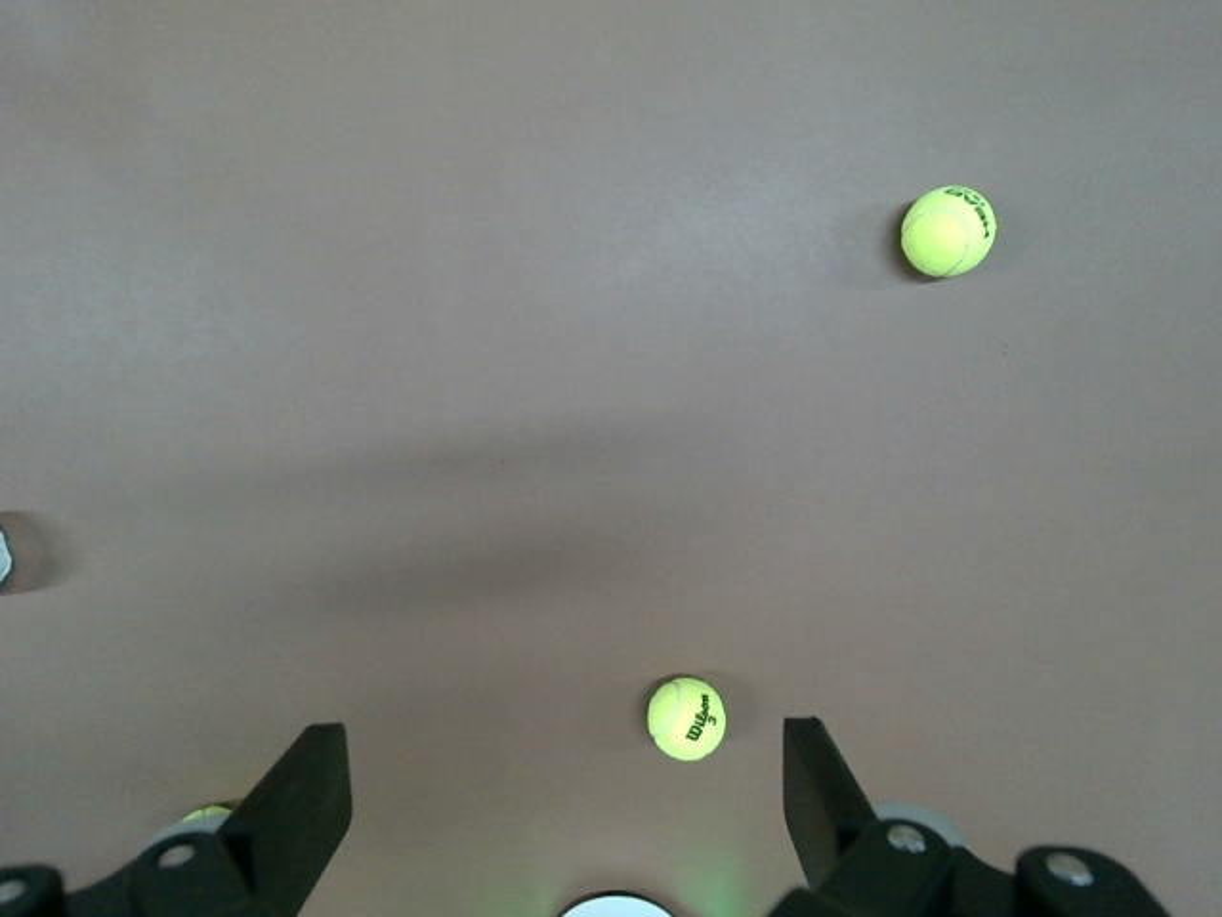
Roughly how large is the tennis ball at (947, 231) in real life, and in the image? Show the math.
True size ~ 6.6 cm
Edges: (902, 231), (995, 231)
Apparent size = 995 - 902 = 93 px
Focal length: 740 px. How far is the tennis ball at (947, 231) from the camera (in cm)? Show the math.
Distance = focal length * true size / apparent size = 740 * 6.6 / 93 = 52.5 cm
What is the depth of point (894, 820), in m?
0.109
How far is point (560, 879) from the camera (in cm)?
71.9
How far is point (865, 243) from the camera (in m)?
0.600
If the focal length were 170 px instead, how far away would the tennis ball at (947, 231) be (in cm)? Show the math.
Distance = focal length * true size / apparent size = 170 * 6.6 / 93 = 12.1 cm
